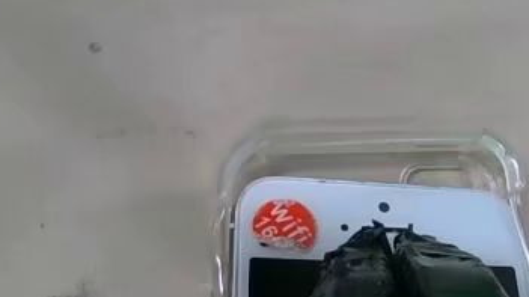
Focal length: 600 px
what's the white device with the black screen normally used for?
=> making calls and using apps
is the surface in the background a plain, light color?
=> yes, it's a plain light greyish surface.
Judging by the image, how wide do you think the small red round sticker near (285, 223) is?
=> My estimate is 11 mm.
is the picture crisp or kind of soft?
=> it's kind of soft and a bit blurry, without much fine detail.
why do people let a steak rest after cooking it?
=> resting helps the meat hold on to its juices when you cut it.
